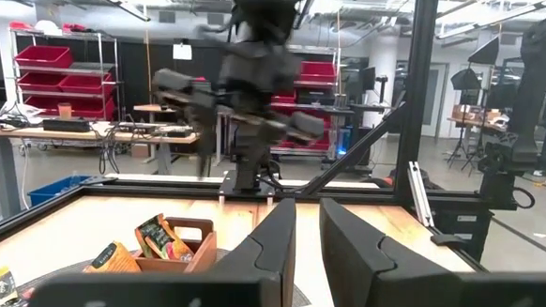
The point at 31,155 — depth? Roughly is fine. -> 3.82 meters, roughly.
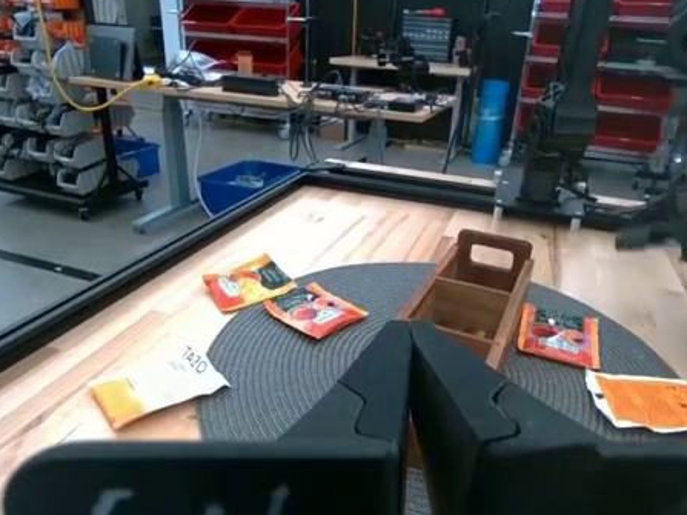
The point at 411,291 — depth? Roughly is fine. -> 0.50 meters, roughly.
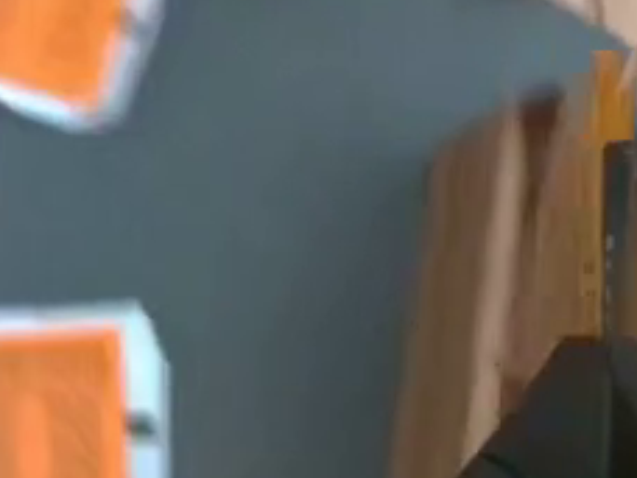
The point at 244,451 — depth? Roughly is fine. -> 0.26 meters, roughly.
